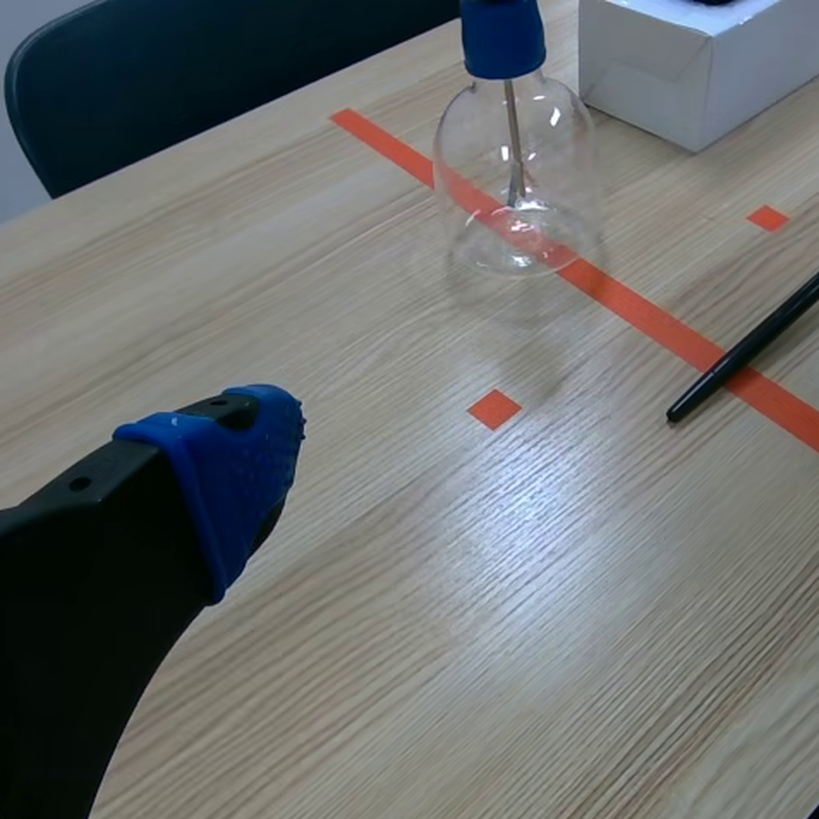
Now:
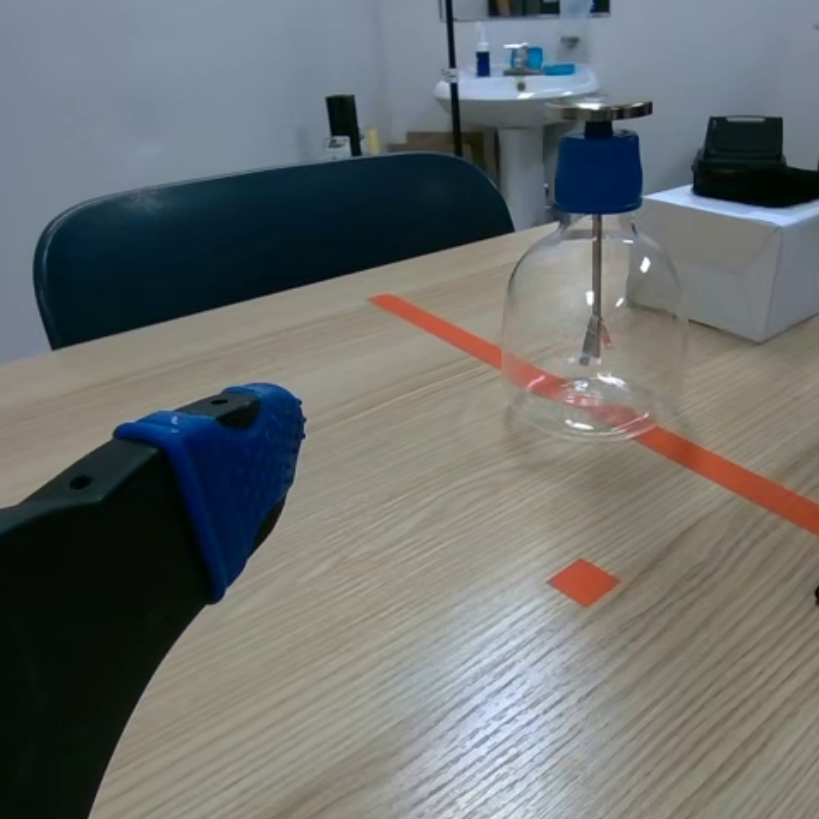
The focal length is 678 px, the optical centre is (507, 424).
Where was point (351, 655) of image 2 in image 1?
[323, 473]
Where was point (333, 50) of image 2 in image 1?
out of view
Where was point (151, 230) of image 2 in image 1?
[107, 58]
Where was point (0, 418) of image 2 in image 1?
[27, 279]
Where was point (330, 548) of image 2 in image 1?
[305, 389]
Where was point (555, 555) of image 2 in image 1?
[475, 387]
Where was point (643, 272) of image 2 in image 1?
[552, 125]
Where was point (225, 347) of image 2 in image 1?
[202, 188]
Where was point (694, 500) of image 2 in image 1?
[594, 333]
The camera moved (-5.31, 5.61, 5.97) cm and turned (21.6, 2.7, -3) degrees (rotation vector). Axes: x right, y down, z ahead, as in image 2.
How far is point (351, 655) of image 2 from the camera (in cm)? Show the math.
Match in image 1: (323, 473)
Lens distortion: small
Without the rotation = (323, 473) rotated by (-21.6, -2.7, 3) degrees = (257, 741)
Parallax in x = 257 - 351 = -94 px
Pixels from centre = 257 - 507 = -250 px
Depth = (focal length * move right - pixels from centre * move ahead) / parallax = (678 * (-5.31) - (-250) * 5.97) / (-94) = (-3600.18 - (-1492.5)) / (-94) = -2107.68 / (-94) = 22.4 cm
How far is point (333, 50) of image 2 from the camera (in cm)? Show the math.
Match in image 1: out of view, so can't triangulate
Estimated depth ~ 195.5 cm
